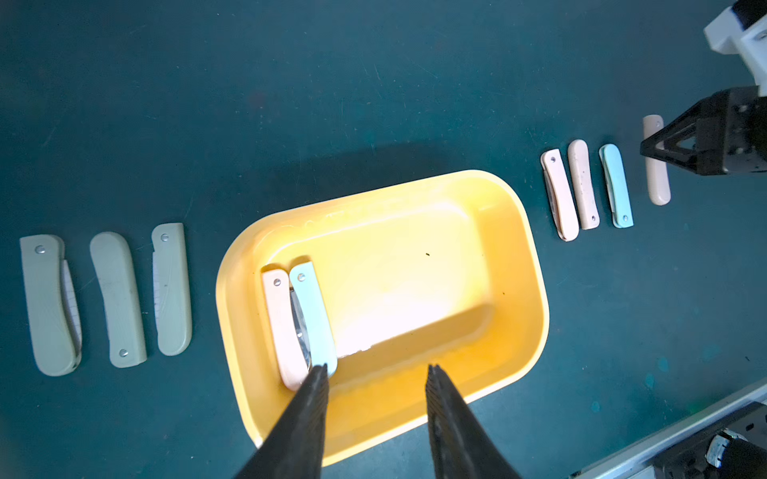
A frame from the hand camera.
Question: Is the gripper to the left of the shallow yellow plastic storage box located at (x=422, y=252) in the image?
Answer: Yes.

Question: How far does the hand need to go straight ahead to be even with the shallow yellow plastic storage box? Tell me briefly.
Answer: Roughly 166 millimetres ahead of the tips.

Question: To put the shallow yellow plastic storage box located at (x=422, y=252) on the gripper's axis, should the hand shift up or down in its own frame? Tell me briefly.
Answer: It's down in the gripper's frame.

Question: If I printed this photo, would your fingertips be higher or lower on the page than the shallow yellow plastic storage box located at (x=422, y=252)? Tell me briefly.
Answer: In the photo, the fingertips appear lower than the shallow yellow plastic storage box located at (x=422, y=252).

